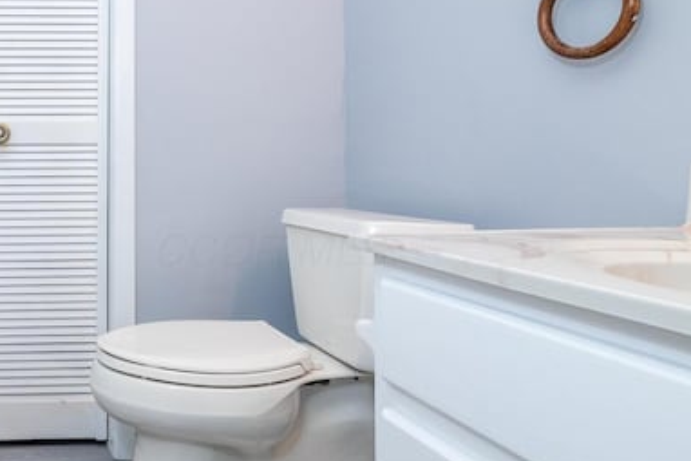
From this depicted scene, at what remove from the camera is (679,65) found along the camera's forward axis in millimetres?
1303

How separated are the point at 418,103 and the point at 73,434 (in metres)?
1.36

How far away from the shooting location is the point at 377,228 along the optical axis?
5.49ft

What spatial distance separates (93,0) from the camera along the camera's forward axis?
2.48 meters

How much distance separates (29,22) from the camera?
2.45 m

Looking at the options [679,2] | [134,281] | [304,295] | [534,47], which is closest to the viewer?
[679,2]

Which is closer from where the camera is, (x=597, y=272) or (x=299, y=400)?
(x=597, y=272)

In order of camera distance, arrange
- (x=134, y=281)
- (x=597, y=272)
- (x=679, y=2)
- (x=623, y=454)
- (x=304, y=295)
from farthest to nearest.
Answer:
(x=134, y=281)
(x=304, y=295)
(x=679, y=2)
(x=597, y=272)
(x=623, y=454)

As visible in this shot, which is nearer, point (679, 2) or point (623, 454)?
point (623, 454)

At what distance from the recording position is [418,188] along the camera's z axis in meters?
2.06

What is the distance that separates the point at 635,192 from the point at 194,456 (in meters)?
0.97

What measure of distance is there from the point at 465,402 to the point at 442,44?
122 cm

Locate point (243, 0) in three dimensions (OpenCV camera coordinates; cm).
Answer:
(-28, -63, 246)

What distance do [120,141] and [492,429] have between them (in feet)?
5.82

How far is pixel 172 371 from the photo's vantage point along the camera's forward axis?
165 centimetres

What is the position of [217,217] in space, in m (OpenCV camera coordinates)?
(-0.35, -0.03, 2.43)

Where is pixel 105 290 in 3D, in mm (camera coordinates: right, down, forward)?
(-680, 169, 2478)

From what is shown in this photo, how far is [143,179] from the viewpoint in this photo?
2393mm

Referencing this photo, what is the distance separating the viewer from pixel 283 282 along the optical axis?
2.48 metres

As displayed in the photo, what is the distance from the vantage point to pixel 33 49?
96.5 inches

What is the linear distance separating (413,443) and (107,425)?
5.58ft

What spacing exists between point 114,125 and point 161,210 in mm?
268
